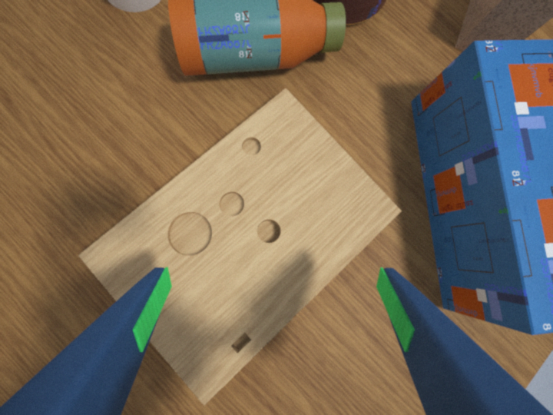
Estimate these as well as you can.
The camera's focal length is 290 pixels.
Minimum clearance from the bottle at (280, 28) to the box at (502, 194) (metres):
0.067 meters
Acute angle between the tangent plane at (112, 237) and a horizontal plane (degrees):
0 degrees
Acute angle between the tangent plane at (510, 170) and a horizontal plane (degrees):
0 degrees
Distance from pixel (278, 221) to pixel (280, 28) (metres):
0.122 meters
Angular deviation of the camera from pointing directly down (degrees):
10 degrees
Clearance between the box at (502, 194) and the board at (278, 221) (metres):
0.029 meters
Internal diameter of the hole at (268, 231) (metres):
0.015 meters
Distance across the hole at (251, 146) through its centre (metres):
0.013 meters
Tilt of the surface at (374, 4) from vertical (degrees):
1 degree
